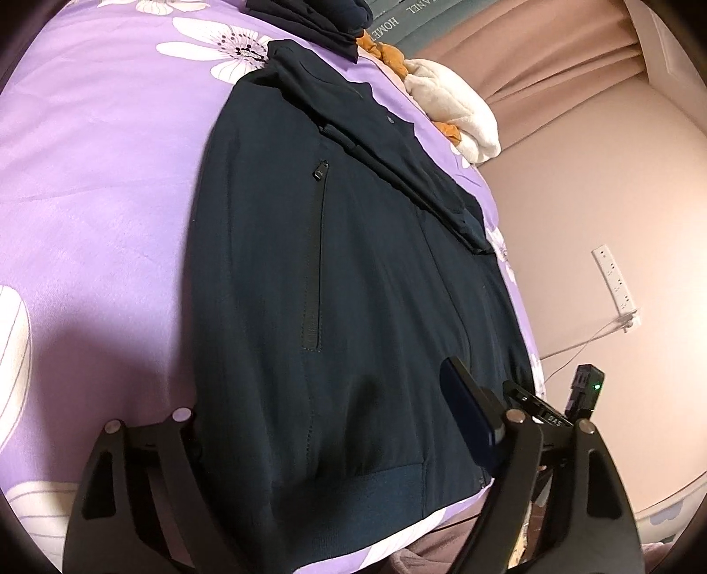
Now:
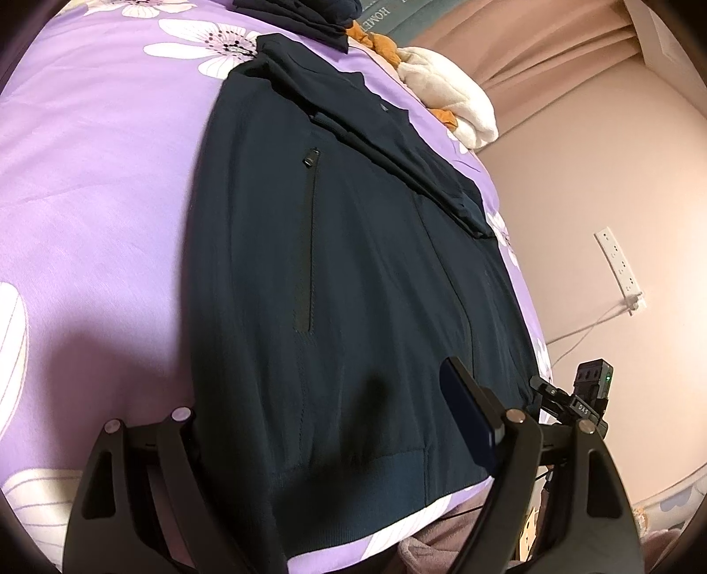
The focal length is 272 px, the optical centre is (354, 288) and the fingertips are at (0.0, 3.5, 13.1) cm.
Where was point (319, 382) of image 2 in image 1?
[327, 393]
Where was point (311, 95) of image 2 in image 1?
[321, 106]
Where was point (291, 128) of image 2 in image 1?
[300, 138]
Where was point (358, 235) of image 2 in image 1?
[365, 251]
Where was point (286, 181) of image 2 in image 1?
[297, 194]
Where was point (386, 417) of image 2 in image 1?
[389, 428]
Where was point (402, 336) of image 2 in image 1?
[404, 351]
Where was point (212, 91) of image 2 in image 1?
[223, 95]
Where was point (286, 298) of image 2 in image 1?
[296, 312]
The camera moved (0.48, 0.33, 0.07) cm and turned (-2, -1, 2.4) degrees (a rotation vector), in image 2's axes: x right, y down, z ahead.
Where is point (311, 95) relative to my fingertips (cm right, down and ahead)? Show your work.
In image 1: (321, 106)
Lens distortion: too large to triangulate
Depth ≈ 22.5 cm
Right of the camera ≈ -4.4 cm
Down from the camera ≈ -19.9 cm
From the fingertips = (right, down, depth) - fingertips = (-4.4, -19.9, 22.5) - (0.0, 3.5, 13.1) = (-4.4, -23.4, 9.4) cm
Between the fingers? no
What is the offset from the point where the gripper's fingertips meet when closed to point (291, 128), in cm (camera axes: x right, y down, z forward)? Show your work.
In image 1: (300, 138)
Lens distortion: too large to triangulate
Depth ≈ 19.8 cm
Right of the camera ≈ -5.4 cm
Down from the camera ≈ -13.7 cm
From the fingertips = (right, down, depth) - fingertips = (-5.4, -13.7, 19.8) - (0.0, 3.5, 13.1) = (-5.4, -17.2, 6.7) cm
Between the fingers? no
